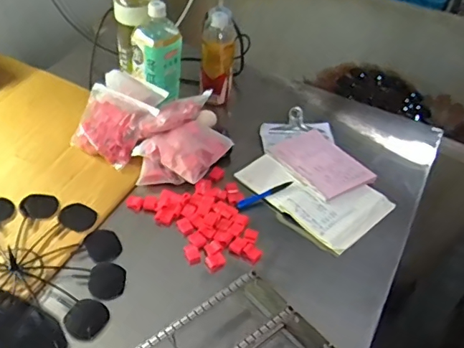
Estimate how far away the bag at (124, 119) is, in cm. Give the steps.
Edges: (131, 75), (91, 155)
Physical size ≈ 17.0 cm
Apparent size = √((131 − 91)² + (155 − 75)²) = 89 px
Focal length ≈ 480 px
Distance from the camera = focal length × physical size ÷ apparent size = 480 × 17.0 ÷ 89 = 91.7 cm
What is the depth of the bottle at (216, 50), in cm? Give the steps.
Edges: (218, 5), (218, 105)
Physical size ≈ 20.7 cm
Apparent size = 105 − 5 = 100 px
Distance from the camera = focal length × physical size ÷ apparent size = 480 × 20.7 ÷ 100 = 99.4 cm
